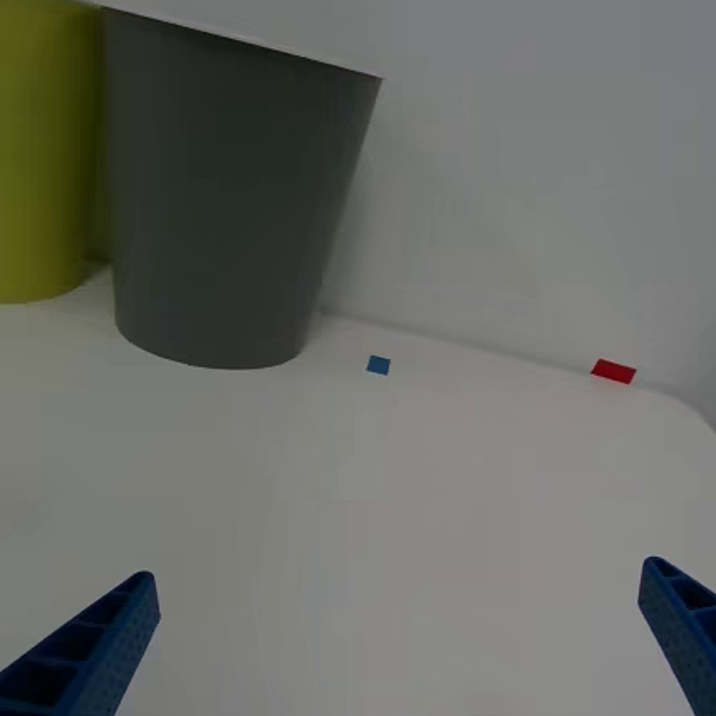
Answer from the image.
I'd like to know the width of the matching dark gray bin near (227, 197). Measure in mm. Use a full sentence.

Side to side, the width of the matching dark gray bin near (227, 197) is about 161 millimetres.

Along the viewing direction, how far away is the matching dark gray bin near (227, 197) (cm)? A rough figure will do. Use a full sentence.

The camera is separated from the matching dark gray bin near (227, 197) by 44 centimetres.

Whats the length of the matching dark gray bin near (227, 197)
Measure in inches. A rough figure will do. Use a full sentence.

The estimated length of the matching dark gray bin near (227, 197) is 9 inches.

